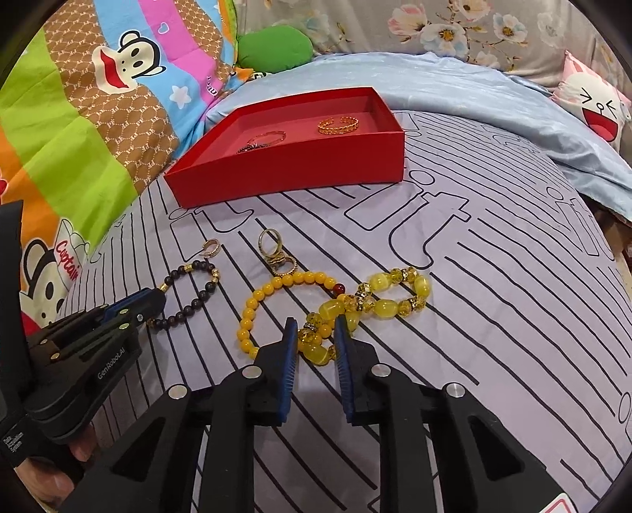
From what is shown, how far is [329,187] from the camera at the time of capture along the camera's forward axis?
22.0 cm

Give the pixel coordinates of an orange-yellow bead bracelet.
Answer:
(252, 311)

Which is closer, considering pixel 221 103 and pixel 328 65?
pixel 221 103

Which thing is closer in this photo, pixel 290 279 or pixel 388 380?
pixel 388 380

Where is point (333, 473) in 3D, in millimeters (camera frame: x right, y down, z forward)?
(8, 101, 86)

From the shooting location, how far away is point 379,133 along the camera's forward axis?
6.71 inches

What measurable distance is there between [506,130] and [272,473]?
542 mm

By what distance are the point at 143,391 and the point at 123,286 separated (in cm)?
12.2

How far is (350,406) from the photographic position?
0.066 m

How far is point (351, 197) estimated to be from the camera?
0.204m

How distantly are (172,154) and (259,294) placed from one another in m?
0.422

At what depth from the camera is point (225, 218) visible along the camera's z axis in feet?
0.716

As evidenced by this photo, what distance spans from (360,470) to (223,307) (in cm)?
13.3

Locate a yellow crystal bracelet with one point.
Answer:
(390, 294)

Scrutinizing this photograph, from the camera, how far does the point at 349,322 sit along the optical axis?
13.2 cm

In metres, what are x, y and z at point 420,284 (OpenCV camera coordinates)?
(0.062, 0.012, 0.138)

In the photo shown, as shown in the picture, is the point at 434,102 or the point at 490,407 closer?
the point at 490,407

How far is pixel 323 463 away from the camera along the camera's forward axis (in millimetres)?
91

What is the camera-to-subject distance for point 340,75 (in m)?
0.489
